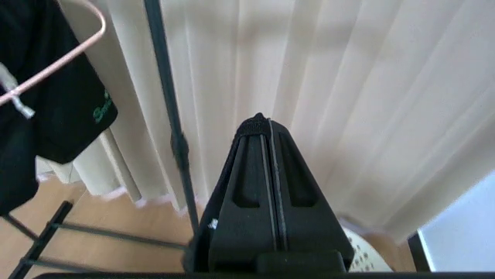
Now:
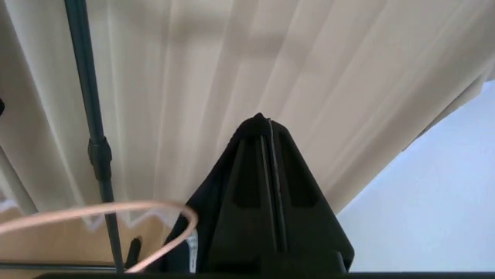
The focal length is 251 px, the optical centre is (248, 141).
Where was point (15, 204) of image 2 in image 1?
[126, 191]
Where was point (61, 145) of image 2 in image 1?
[155, 141]
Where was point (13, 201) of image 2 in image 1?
[125, 188]
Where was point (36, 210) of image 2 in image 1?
[140, 196]
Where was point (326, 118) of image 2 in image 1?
[409, 109]
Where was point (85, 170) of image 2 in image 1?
[174, 163]
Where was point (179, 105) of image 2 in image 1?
[249, 102]
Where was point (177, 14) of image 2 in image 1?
[244, 17]
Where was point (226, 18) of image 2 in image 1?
[290, 14]
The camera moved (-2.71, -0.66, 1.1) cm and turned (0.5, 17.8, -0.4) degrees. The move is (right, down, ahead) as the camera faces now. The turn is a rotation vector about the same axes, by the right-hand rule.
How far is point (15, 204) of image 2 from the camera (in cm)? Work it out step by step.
Same point in image 1: (126, 191)
Lens distortion: too large to triangulate
Depth by eye ≈ 93.2 cm
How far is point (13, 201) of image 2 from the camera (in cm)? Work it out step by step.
Same point in image 1: (125, 188)
Lens distortion: too large to triangulate
Depth by eye ≈ 92.4 cm
